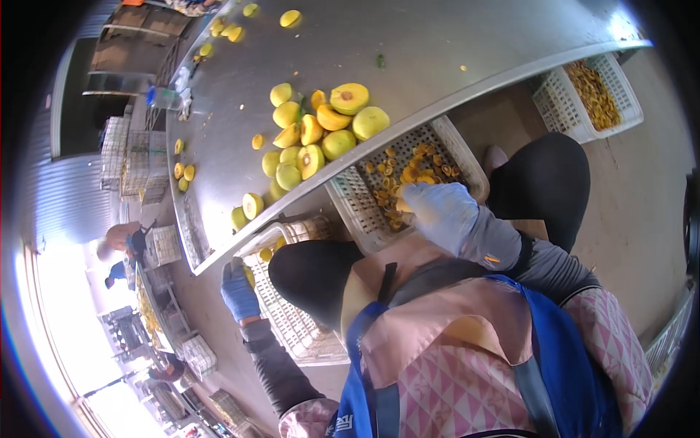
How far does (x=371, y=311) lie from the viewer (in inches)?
12.77

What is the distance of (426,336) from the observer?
190 millimetres

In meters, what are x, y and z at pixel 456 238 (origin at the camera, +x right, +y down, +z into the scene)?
(0.123, 0.017, 0.267)

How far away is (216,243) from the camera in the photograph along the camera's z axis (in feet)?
2.09

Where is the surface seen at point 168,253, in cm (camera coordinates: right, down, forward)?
(-185.6, 27.5, 156.3)

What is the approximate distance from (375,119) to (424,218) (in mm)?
193

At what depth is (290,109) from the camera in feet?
1.41

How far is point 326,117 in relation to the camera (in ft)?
1.22

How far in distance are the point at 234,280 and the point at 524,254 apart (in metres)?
0.49

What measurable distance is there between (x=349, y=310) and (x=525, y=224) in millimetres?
353

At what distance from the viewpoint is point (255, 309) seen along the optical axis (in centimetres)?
38.4

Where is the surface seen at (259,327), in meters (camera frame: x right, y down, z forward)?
(-0.198, 0.202, 0.377)

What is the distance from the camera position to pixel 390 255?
19.63 inches

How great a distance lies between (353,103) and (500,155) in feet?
1.68

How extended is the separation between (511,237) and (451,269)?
166 mm

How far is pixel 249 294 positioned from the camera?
383 mm

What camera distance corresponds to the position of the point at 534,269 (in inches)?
8.91

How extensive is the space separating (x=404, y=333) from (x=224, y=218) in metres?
0.62
